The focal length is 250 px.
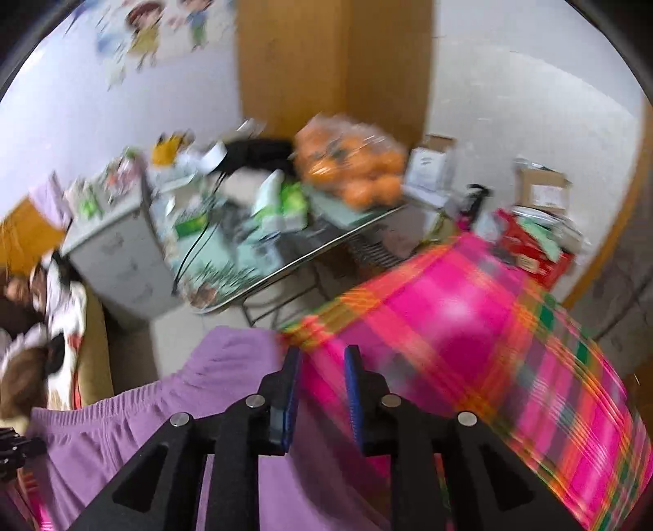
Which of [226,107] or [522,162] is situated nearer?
[522,162]

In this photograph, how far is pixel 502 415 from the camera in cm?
13.0

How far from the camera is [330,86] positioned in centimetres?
65.2

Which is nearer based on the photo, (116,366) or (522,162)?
(522,162)

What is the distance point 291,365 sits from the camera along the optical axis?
9.9 centimetres

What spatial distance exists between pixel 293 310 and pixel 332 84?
0.864 meters

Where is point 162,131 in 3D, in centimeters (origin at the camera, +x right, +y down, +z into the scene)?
(-85.5, -73.7, 98.0)

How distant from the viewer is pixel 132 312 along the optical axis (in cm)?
95.3

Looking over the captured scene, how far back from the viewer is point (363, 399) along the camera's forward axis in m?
0.078

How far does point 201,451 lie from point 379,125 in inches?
42.74

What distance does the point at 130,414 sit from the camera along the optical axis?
0.397 ft

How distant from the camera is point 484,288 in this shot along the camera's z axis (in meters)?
0.223

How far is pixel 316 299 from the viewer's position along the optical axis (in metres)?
1.059

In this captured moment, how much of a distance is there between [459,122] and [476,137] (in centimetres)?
10.1

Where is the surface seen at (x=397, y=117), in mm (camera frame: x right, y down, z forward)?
(307, -653, 928)

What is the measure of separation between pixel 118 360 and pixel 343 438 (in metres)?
1.258

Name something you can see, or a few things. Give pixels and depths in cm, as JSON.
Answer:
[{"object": "pink plaid bedspread", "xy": [469, 327], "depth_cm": 18.9}]
